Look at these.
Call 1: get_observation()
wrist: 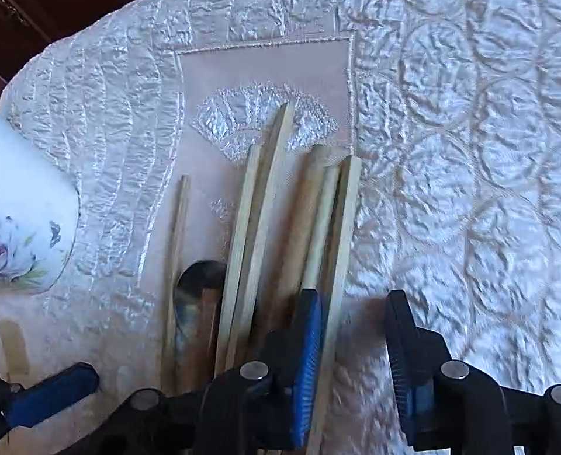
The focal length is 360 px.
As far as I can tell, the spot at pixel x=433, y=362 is eight centimetres from the camera.
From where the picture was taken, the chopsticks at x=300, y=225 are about fourteen centimetres away.
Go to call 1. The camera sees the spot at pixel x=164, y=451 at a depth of seven centimetres.
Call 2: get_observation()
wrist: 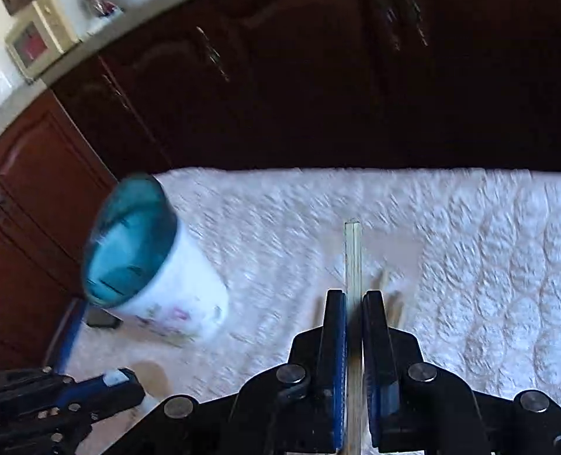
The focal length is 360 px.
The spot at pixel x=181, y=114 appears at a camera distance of ninety-two centimetres.
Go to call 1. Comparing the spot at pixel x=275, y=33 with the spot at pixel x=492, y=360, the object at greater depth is the spot at pixel x=275, y=33.
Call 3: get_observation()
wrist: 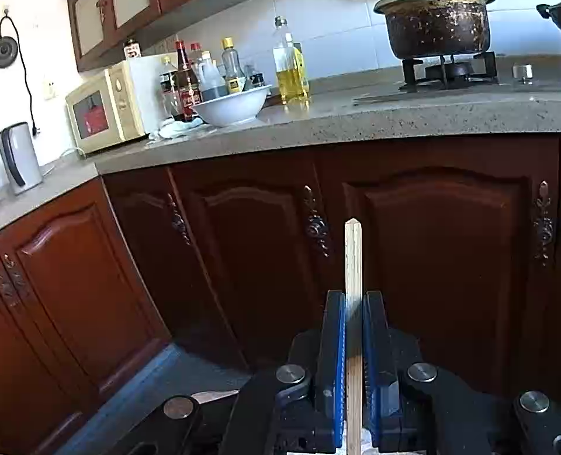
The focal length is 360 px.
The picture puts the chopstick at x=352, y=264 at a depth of twelve centimetres.
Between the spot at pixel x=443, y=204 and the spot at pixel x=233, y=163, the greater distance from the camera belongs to the spot at pixel x=233, y=163.
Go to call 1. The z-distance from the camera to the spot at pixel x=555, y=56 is ten centimetres.
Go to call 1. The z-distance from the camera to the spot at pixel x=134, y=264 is eighteen centimetres.
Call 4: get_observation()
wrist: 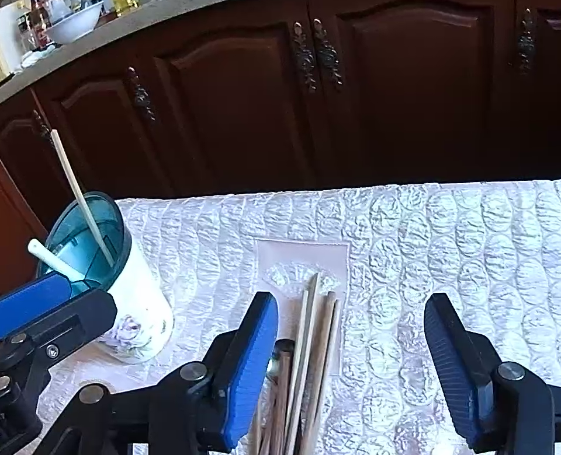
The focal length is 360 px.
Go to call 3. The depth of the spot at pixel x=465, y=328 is fifty-nine centimetres.
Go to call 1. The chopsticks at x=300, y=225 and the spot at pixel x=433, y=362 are seven centimetres apart.
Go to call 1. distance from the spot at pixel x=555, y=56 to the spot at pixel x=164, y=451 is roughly eighteen centimetres
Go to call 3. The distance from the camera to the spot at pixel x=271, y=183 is sixty-seven centimetres.
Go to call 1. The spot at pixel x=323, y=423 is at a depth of twelve centimetres.
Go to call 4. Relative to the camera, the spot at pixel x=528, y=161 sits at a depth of sixty-eight centimetres.
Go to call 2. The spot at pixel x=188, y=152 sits one hundred five centimetres from the camera.
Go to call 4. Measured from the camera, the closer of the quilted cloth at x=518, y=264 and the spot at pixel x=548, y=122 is the quilted cloth at x=518, y=264.
